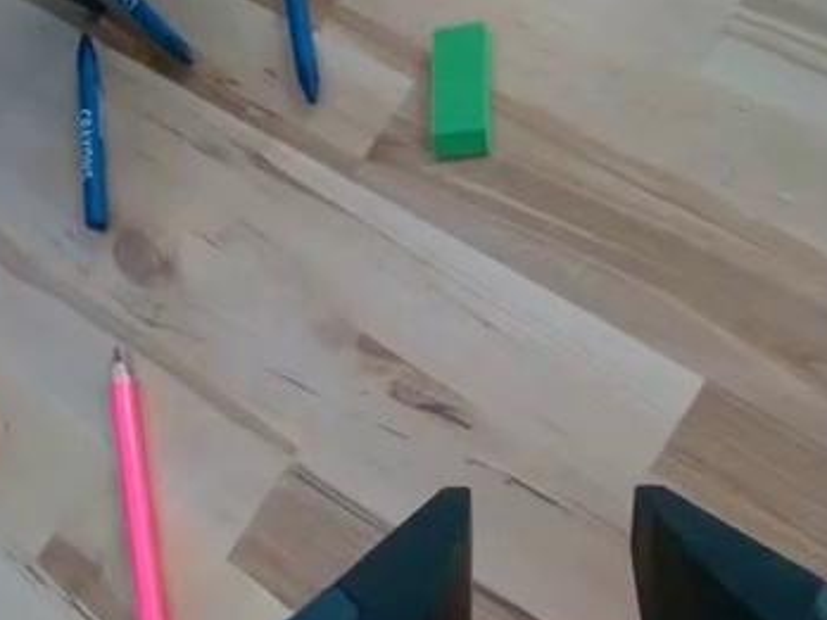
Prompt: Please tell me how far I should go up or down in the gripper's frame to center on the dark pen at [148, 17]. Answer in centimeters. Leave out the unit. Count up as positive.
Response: +9

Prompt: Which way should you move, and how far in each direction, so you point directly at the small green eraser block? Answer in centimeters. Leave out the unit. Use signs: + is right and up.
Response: [-2, +7]

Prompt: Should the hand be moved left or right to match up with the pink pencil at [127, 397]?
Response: left

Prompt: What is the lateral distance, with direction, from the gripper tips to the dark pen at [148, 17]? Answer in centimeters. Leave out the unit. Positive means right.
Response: -15

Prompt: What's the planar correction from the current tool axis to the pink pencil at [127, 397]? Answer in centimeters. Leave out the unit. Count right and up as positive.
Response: [-14, -5]

